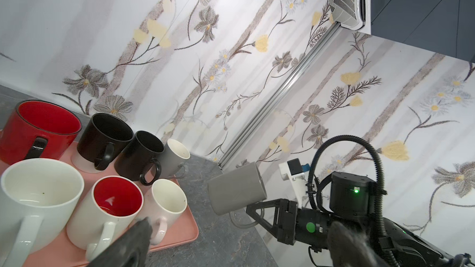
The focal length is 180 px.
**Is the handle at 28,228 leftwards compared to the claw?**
yes

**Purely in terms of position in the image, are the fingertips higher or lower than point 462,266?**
higher

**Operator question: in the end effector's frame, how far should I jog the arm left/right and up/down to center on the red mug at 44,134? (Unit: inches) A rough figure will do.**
12 in left / 2 in down

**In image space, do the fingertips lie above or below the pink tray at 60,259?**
above

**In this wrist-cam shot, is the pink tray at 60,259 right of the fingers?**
no

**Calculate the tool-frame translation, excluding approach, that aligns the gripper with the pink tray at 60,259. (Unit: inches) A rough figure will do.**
10 in left / 7 in down

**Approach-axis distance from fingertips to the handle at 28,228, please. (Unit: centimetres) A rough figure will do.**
7 cm

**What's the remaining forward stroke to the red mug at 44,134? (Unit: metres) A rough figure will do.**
0.20 m

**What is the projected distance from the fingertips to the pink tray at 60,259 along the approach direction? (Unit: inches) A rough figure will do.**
4 in

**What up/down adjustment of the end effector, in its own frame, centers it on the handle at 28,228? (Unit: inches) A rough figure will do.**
4 in down

